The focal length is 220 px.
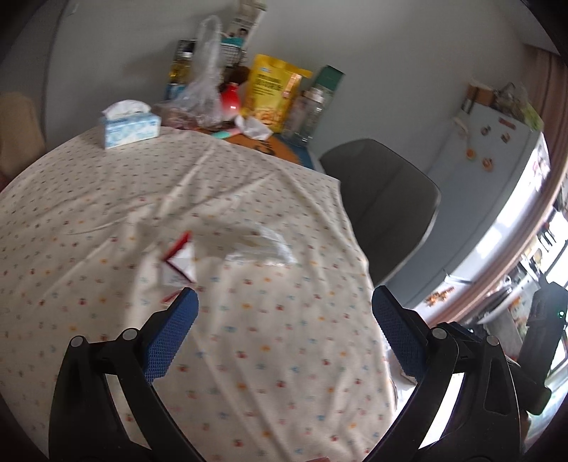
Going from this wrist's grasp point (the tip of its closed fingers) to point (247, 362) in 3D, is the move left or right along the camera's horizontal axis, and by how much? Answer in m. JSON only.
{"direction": "left", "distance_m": 0.033}

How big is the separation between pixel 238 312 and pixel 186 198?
0.639 ft

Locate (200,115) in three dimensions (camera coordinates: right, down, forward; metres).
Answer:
(-0.241, -0.321, 0.536)

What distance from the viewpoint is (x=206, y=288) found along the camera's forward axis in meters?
0.213

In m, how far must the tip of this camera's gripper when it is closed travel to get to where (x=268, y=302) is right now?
0.112

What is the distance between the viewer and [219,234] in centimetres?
27.9

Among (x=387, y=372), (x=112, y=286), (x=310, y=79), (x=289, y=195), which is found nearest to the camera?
(x=112, y=286)

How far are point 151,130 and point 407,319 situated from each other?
0.543m

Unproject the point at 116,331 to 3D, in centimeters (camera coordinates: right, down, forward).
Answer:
(-14.8, 9.2, 13.4)

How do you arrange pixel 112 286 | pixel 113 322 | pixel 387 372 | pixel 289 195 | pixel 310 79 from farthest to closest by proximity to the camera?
pixel 310 79, pixel 289 195, pixel 387 372, pixel 112 286, pixel 113 322

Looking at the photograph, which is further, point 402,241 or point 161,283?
point 402,241

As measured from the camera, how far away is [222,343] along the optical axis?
0.575ft

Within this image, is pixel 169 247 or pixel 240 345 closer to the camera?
pixel 240 345

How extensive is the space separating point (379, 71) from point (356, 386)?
3.685ft

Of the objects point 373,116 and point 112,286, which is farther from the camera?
point 373,116

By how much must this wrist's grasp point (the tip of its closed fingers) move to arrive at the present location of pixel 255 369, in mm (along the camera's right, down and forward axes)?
(-26, 94, 37)

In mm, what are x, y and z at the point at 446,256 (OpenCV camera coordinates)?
(786, 139, 839)

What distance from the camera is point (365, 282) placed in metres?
0.315

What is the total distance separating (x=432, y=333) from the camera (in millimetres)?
62

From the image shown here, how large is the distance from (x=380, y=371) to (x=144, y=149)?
1.825 feet

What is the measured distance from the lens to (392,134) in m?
0.936

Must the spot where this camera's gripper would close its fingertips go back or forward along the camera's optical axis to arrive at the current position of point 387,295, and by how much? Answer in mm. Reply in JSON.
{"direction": "back", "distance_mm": 37}

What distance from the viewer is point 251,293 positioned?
0.760 feet

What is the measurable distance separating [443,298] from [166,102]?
1.505 m

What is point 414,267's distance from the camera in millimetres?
1027

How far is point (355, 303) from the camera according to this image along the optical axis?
0.902 feet

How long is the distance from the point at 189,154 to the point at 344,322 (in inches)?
16.75
